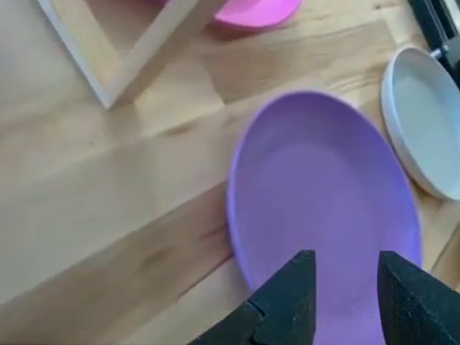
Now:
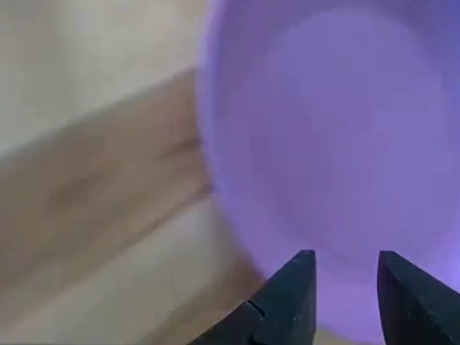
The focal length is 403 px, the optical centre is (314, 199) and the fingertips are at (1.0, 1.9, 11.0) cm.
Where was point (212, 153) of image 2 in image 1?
[238, 234]
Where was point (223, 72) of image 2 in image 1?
[240, 186]
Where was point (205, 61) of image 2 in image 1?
[233, 175]
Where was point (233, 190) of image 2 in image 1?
[246, 258]
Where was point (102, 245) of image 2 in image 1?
[165, 295]
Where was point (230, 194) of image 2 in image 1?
[245, 259]
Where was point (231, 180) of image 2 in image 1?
[244, 252]
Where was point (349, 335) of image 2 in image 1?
out of view
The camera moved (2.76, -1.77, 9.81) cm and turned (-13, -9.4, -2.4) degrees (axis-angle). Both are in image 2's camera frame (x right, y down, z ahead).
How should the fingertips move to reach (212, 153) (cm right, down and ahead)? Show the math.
In image 1: (238, 234)
Lens distortion: small
Corrected for the turn = (238, 234) rotated by (13, 9.4, 2.4) degrees = (306, 140)
Parallax in x = 306 − 212 = 94 px
Pixels from centre = 306 − 314 = -8 px
Depth = (focal length × move right − pixels from centre × move ahead) ÷ parallax = (403 × 2.76 − (-8) × 9.81) ÷ 94 = (1112.28 − (-78.48)) ÷ 94 = 1190.76 ÷ 94 = 12.7 cm
Right of the camera = (x − centre x) × depth ÷ focal length = (212 − 314) × 12.7 ÷ 403 = -3.2 cm
Down from the camera = (y − centre y) × depth ÷ focal length = (153 − 199) × 12.7 ÷ 403 = -1.4 cm
From the fingertips = (right, down, depth) − fingertips = (-3.2, -1.4, 12.7) − (1.0, 1.9, 11.0) = (-4.2, -3.3, 1.7) cm
Would closing now pinch that exact spot? no
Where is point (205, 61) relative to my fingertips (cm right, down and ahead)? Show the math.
In image 1: (233, 175)
Lens distortion: small
Corrected for the turn = (233, 175) rotated by (13, 9.4, 2.4) degrees = (302, 79)
Parallax in x = 302 − 205 = 97 px
Pixels from centre = 302 − 314 = -12 px
Depth = (focal length × move right − pixels from centre × move ahead) ÷ parallax = (403 × 2.76 − (-12) × 9.81) ÷ 97 = (1112.28 − (-117.72)) ÷ 97 = 1230 ÷ 97 = 12.7 cm
Right of the camera = (x − centre x) × depth ÷ focal length = (205 − 314) × 12.7 ÷ 403 = -3.4 cm
Down from the camera = (y − centre y) × depth ÷ focal length = (61 − 199) × 12.7 ÷ 403 = -4.3 cm
From the fingertips = (right, down, depth) − fingertips = (-3.4, -4.3, 12.7) − (1.0, 1.9, 11.0) = (-4.4, -6.2, 1.7) cm
Would closing now pinch that exact spot? no
